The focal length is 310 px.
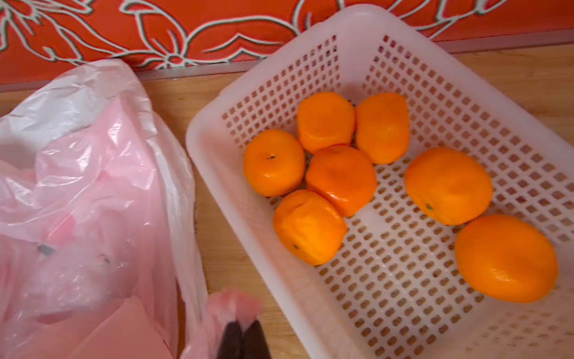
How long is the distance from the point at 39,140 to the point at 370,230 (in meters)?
0.465

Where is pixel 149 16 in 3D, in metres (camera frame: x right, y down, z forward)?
(-0.204, -0.224, 0.416)

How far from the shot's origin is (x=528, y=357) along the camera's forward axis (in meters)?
0.270

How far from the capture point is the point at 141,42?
45.7cm

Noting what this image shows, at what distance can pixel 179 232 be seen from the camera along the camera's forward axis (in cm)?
35.2

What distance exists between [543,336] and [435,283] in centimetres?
8.9

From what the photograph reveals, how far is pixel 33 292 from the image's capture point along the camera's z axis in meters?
0.355

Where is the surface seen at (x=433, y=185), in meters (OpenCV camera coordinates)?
(0.140, 0.004, 0.327)

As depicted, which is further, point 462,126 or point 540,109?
point 540,109

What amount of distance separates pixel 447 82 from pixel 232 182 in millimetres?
242

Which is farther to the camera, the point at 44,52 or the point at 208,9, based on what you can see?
the point at 44,52

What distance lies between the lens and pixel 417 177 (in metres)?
0.342

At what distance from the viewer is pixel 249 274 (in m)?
0.369

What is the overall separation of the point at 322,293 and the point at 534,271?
0.185 m

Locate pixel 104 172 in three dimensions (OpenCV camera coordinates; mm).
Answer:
(-245, -8, 379)

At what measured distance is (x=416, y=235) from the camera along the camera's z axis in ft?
1.224

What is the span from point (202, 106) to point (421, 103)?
29.6cm

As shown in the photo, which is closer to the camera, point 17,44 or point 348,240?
point 348,240

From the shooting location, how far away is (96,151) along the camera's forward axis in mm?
373

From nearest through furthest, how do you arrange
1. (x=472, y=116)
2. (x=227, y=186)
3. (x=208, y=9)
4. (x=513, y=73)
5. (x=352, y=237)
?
(x=227, y=186), (x=472, y=116), (x=352, y=237), (x=208, y=9), (x=513, y=73)

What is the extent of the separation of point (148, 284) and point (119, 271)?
5.2 centimetres

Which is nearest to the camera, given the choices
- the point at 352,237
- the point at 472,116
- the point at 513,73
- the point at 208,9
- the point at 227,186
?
the point at 227,186

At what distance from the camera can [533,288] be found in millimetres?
304
